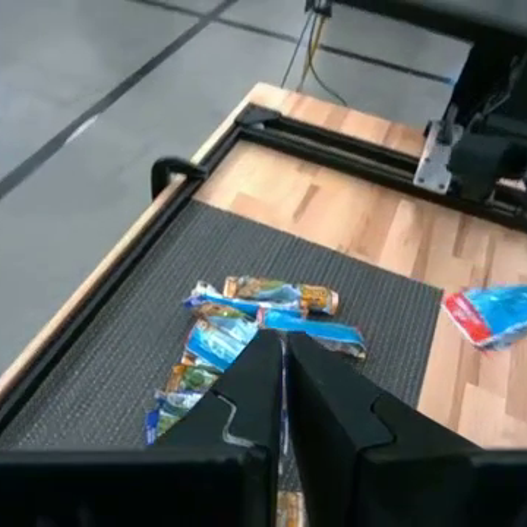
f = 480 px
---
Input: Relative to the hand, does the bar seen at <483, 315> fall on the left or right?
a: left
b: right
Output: b
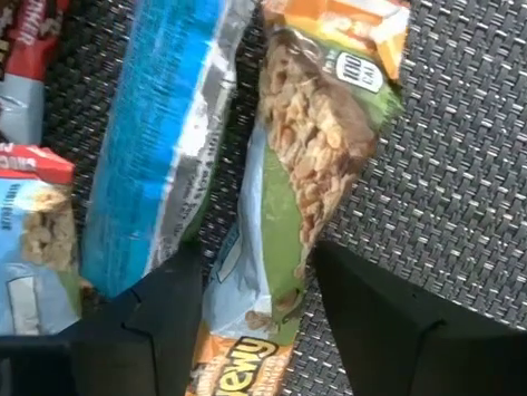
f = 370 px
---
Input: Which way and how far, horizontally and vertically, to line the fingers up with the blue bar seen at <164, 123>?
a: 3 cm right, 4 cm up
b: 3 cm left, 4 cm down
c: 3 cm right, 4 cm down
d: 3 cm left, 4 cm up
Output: d
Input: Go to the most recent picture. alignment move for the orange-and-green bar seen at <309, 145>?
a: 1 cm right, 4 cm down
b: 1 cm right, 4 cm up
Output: b
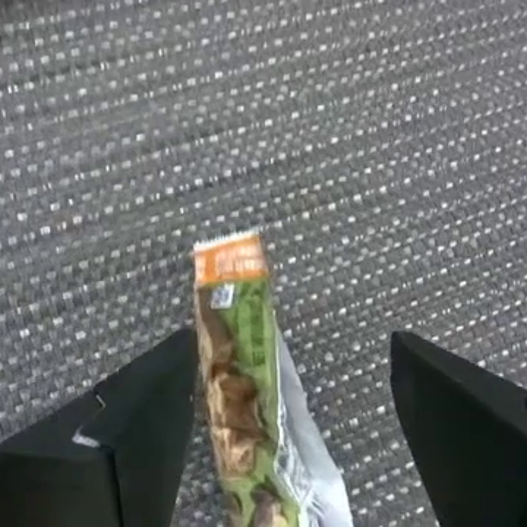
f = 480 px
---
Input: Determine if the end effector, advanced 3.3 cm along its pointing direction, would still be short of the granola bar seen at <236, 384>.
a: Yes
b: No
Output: b
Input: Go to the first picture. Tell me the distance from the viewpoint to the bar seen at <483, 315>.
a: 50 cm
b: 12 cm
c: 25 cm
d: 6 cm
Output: c
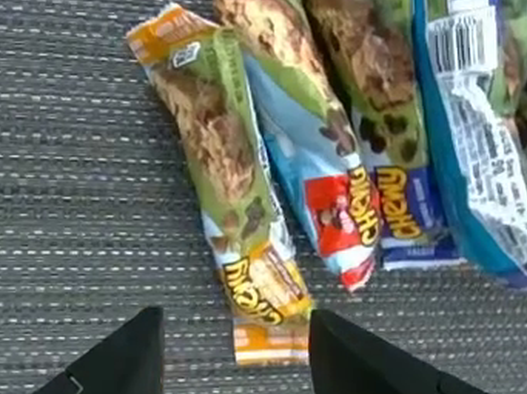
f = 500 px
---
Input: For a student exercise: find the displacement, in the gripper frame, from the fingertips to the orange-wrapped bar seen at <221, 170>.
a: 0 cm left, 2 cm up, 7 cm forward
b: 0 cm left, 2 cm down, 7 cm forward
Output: a
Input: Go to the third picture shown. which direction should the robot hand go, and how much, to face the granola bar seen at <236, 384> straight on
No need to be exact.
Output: 1 cm left, 2 cm down
